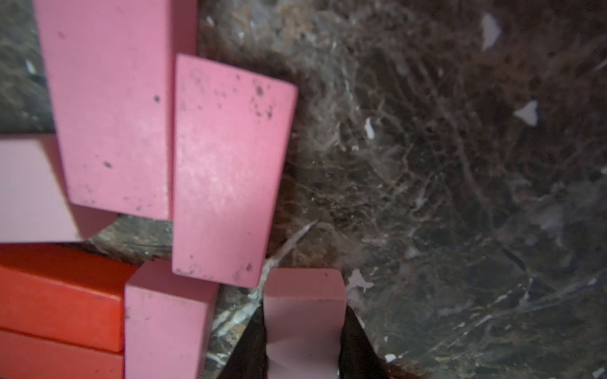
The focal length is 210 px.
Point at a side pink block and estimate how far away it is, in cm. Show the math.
Pixel: (304, 295)
Endpoints: (265, 323), (343, 323)
Size in pixels = 343 − 265 = 78 px
True size ≈ 2.9 cm
Distance from the camera = focal length × true size ÷ size in pixels = 210 × 2.9 ÷ 78 = 7.8 cm
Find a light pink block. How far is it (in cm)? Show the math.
Pixel: (72, 221)
Endpoints: (57, 146), (58, 241)
Size in pixels = √((58 − 57)² + (241 − 146)²) = 95 px
True size ≈ 2.8 cm
Distance from the camera = focal length × true size ÷ size in pixels = 210 × 2.8 ÷ 95 = 6.2 cm
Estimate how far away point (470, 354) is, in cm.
10.6
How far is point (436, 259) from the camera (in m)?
0.087
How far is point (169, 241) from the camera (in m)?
0.082
